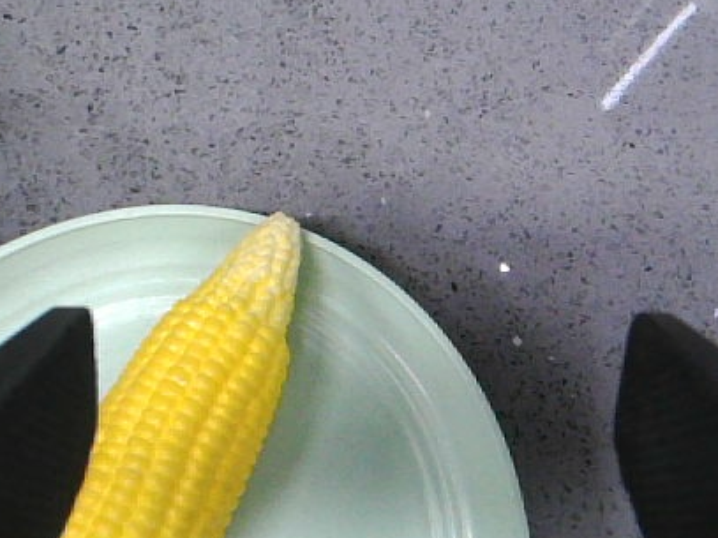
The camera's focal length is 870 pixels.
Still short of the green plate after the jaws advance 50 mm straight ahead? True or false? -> True
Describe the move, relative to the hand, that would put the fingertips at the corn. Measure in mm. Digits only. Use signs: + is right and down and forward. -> (-46, 73, 88)
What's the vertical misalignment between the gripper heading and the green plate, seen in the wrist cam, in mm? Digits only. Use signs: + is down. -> 113
